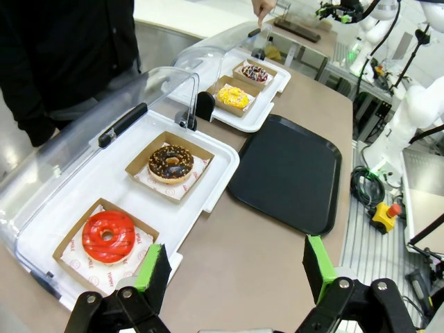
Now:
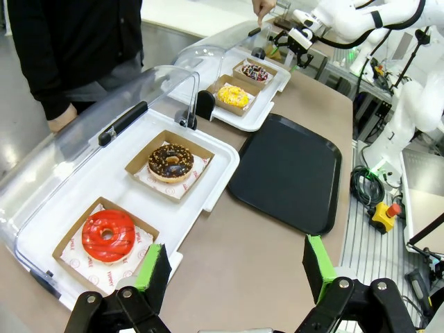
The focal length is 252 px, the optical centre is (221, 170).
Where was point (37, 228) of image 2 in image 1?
[38, 229]
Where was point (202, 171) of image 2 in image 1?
[202, 171]
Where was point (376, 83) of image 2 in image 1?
[376, 83]
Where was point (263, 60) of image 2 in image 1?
[263, 61]
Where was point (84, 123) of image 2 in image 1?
[84, 124]
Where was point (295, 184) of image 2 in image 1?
[295, 185]
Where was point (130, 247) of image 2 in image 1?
[130, 248]
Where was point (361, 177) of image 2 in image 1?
[362, 177]
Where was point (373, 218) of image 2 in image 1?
[374, 219]
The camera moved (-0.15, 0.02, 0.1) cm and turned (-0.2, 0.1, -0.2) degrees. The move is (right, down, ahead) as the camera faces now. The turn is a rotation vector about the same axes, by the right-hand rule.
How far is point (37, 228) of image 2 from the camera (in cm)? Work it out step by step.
In image 1: (38, 229)
Lens distortion: too large to triangulate
Estimated depth ≈ 37.1 cm
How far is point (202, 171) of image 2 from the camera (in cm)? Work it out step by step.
In image 1: (202, 171)
Lens distortion: small
Corrected for the turn = (202, 171) rotated by (0.2, -0.1, 0.2) degrees = (202, 170)
Disparity in y = 170 - 171 = -1 px, too small to triangulate
Estimated depth ≈ 52.8 cm
